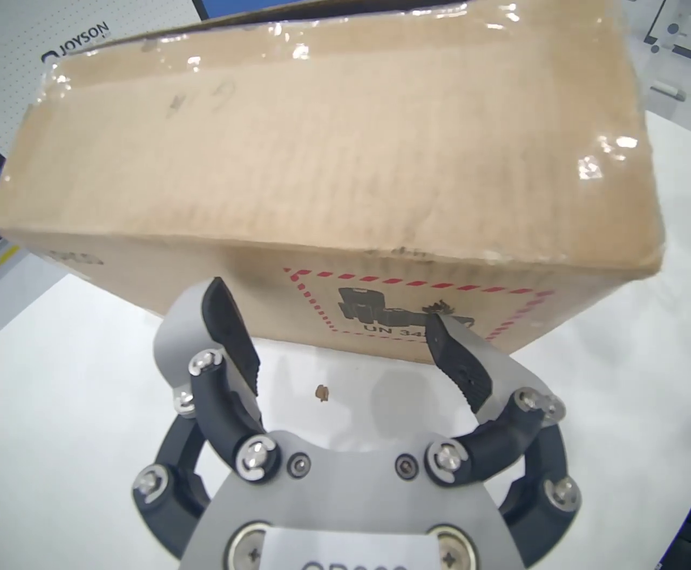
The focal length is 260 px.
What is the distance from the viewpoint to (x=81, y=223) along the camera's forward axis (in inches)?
3.99

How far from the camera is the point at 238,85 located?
0.109m

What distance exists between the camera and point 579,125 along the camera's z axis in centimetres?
7.9

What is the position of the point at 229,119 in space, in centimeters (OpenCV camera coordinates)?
(-5.0, -6.9, 10.4)

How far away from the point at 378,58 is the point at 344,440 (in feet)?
0.770

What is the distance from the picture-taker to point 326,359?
227mm

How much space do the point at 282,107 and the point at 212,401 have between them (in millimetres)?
109

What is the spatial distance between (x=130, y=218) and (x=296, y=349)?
166 millimetres

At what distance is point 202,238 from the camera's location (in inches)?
3.54

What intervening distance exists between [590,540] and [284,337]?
0.265 metres

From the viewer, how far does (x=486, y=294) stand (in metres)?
0.093

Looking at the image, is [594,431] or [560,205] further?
[594,431]

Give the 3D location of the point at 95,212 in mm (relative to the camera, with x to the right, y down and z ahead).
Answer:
(-107, -30, 102)

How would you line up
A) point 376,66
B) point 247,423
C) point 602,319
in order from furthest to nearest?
point 602,319 → point 376,66 → point 247,423

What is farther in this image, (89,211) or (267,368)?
(267,368)

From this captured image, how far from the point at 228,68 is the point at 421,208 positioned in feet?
0.381

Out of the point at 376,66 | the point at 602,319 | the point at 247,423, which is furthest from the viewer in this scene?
the point at 602,319

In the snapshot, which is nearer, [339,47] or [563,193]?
[563,193]

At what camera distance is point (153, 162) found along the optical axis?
103 mm

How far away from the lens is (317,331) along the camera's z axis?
0.598 ft

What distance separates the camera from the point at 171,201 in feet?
0.315

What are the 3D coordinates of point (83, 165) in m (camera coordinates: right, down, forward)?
(-0.125, -0.056, 0.112)

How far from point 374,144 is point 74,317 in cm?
41.1
